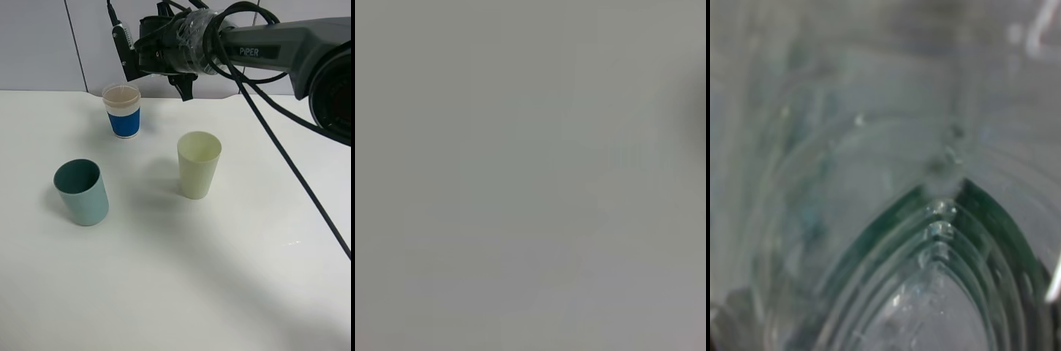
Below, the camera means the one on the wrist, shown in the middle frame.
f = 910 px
The camera sees the spot at (x=504, y=297) at a depth of 36.8cm.
distance from the spot at (x=494, y=226) to the spot at (x=688, y=222) is roughly 8.2cm
The distance between the camera and the spot at (x=604, y=273) comes out to 37.6cm.
The distance between the lens and the spot at (x=688, y=222) is 39.1cm.
The spot at (x=494, y=226) appears at a camera distance of 38.7cm.
The estimated depth of the spot at (x=388, y=258) from the camera is 37.6cm.
Checking the spot at (x=549, y=35) against the spot at (x=635, y=308), the one with less depth is the spot at (x=635, y=308).
The direct distance between the spot at (x=504, y=297) and the spot at (x=635, y=308) works out to 5.2cm.
